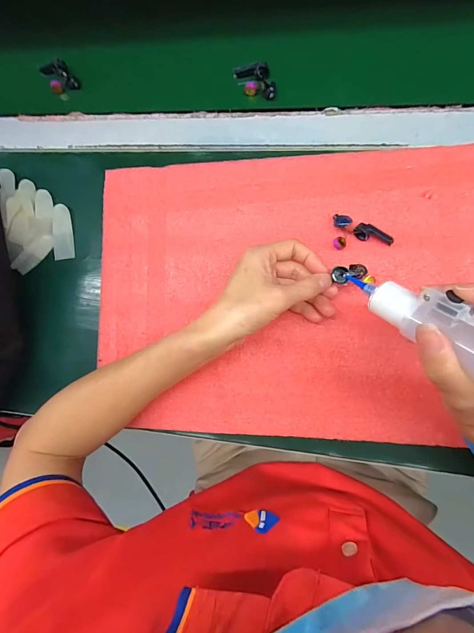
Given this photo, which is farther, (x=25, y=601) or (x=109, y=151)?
(x=109, y=151)

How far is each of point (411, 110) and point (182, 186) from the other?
23.1 centimetres

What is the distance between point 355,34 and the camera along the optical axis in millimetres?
731

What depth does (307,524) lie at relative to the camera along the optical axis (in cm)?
26.3

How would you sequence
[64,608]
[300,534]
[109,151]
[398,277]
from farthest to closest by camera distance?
[109,151], [398,277], [300,534], [64,608]

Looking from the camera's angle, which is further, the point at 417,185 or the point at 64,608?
the point at 417,185

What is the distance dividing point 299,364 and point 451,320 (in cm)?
14.5

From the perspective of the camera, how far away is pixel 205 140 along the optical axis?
344 millimetres

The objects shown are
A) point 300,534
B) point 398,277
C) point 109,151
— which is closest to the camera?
point 300,534

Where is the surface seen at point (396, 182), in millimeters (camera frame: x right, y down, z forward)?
(146, -123, 301)

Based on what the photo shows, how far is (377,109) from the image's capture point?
1.047 feet

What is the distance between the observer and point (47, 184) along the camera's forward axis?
14.52 inches

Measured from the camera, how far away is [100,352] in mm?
343

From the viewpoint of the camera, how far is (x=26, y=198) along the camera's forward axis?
360 millimetres

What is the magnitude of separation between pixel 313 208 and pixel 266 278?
101 mm

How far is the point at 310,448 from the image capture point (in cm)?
31.7

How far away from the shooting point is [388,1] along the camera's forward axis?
0.672 meters

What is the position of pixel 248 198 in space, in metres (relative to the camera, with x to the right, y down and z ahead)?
(0.012, -0.116, 0.324)

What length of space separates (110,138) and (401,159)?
0.302 metres

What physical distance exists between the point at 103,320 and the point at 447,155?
1.195 ft

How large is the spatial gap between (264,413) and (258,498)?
0.073m

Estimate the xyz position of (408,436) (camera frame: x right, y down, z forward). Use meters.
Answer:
(0.153, 0.106, 0.291)
